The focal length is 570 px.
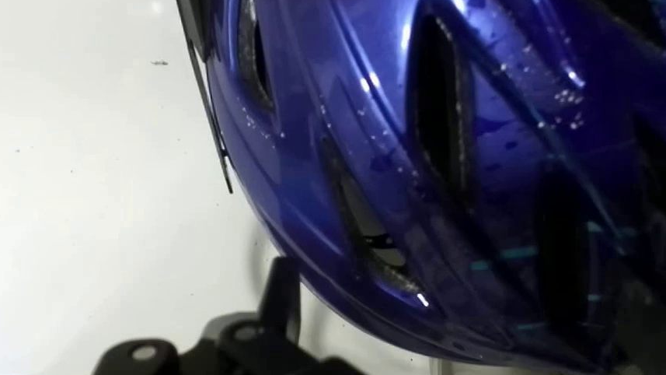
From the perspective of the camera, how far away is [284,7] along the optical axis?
186mm

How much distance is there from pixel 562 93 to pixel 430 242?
2.28 inches

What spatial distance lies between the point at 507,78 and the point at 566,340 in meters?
0.092

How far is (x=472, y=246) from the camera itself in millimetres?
175

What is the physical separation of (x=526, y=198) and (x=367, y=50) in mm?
65

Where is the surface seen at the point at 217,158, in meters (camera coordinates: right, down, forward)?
(-0.060, -0.015, 0.299)

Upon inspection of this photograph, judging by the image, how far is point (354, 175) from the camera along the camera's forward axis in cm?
18.0

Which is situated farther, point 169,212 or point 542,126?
point 169,212

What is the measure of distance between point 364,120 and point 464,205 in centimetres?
4.0

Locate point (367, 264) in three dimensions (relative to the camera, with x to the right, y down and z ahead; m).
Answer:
(0.012, 0.026, 0.193)

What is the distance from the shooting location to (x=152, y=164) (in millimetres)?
293

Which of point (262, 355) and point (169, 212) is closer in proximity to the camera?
point (262, 355)

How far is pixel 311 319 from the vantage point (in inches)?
13.62

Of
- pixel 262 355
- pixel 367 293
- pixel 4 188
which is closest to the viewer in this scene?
pixel 262 355

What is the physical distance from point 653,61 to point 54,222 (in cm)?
27.3

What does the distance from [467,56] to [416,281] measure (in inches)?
2.95

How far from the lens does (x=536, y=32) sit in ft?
0.514

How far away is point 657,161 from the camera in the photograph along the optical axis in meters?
0.178

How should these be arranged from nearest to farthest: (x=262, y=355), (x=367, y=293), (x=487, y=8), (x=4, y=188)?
(x=262, y=355) < (x=487, y=8) < (x=367, y=293) < (x=4, y=188)

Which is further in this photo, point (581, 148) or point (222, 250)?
point (222, 250)

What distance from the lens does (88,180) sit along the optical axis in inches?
11.37

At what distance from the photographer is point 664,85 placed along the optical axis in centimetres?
17.3

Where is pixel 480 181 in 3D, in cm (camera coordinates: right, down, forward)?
(4.5, -0.2, 17.1)
